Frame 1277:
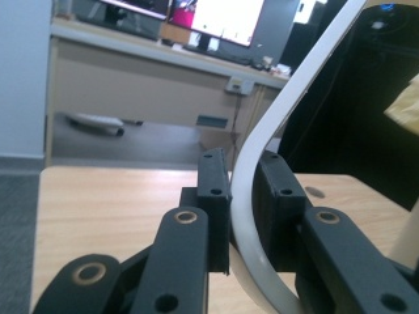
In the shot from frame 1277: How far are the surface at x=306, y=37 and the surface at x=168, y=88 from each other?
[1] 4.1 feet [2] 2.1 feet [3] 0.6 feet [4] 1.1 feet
1
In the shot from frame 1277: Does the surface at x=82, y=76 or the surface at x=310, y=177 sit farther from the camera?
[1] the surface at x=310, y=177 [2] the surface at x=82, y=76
2
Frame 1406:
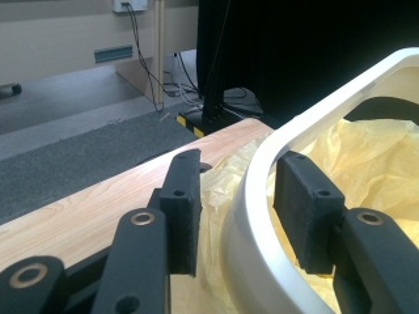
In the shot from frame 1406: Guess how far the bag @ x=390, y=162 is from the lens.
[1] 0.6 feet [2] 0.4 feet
1
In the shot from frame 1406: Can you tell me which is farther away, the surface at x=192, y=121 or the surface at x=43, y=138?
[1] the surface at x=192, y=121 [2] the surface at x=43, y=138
1
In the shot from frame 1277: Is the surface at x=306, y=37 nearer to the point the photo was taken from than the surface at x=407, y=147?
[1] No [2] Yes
1
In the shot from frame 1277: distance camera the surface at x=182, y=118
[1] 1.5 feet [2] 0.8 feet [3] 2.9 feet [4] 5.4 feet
4
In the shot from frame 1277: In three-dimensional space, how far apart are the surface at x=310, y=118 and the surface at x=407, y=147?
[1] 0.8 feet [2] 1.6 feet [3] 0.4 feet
2
